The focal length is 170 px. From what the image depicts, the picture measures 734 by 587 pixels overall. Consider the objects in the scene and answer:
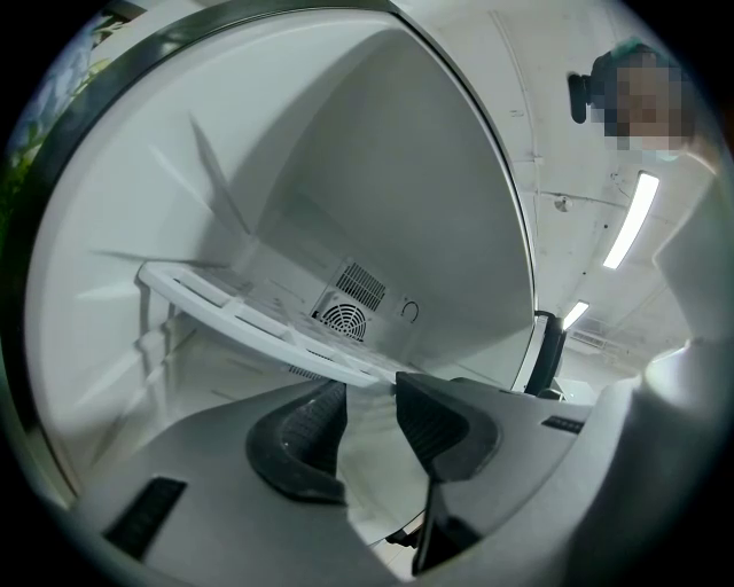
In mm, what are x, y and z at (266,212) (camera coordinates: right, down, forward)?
(-109, -85, 161)

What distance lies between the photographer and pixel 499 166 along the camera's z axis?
0.079 m

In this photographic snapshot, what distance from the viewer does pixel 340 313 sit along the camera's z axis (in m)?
0.248

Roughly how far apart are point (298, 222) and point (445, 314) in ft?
0.988

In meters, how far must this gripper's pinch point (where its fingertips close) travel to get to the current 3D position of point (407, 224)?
0.142

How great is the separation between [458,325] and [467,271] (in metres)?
0.147

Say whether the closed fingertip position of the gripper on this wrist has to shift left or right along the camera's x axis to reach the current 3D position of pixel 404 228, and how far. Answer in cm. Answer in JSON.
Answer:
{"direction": "right", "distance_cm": 3.2}

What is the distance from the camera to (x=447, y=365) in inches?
10.80

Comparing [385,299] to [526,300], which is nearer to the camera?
[526,300]

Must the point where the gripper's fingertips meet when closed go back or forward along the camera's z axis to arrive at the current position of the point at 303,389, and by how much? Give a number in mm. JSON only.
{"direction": "back", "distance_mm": 41}

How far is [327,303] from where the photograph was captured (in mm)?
243

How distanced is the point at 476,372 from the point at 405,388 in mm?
231

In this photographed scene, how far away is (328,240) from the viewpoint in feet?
0.753

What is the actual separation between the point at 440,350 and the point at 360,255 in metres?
0.223

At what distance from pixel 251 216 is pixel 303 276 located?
110 millimetres

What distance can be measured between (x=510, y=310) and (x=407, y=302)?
0.578 ft

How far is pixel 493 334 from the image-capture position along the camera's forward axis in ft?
0.803

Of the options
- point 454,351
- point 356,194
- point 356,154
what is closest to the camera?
point 356,154

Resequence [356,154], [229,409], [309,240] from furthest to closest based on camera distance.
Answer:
[309,240]
[356,154]
[229,409]

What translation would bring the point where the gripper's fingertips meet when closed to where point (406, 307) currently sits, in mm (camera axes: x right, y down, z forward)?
(67, -21, 219)

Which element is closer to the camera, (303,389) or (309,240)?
(303,389)

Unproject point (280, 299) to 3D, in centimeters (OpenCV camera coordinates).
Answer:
(-11.4, 1.1, 21.2)

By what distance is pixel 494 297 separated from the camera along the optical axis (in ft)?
0.663

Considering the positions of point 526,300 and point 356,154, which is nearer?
point 356,154

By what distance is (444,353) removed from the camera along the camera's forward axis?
289mm

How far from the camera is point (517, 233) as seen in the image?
111 mm

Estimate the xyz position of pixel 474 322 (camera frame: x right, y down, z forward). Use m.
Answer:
(0.189, 0.056, 0.277)
